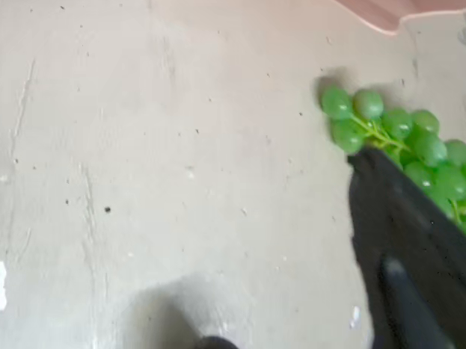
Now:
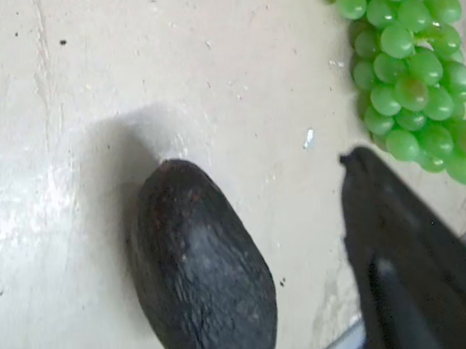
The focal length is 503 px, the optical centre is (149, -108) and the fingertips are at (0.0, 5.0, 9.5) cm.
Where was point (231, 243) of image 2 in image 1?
out of view
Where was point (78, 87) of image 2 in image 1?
[121, 255]
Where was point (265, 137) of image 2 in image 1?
[307, 313]
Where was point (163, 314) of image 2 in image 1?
out of view
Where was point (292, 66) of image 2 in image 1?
[331, 236]
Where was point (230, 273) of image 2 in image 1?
out of view
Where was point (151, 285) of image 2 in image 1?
out of view
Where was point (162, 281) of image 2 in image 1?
out of view
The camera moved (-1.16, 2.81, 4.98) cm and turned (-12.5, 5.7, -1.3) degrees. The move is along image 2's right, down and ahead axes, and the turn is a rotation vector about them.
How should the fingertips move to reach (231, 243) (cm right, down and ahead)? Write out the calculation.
Same point in image 1: out of view, so can't triangulate
Estimated depth ≈ 21.1 cm
Right of the camera ≈ 3.5 cm
Down from the camera ≈ 13.8 cm
Offset = (right, down, depth) - fingertips = (3.5, 13.8, 21.1) - (0.0, 5.0, 9.5) = (3.5, 8.8, 11.6) cm
Would closing now pinch that exact spot? no
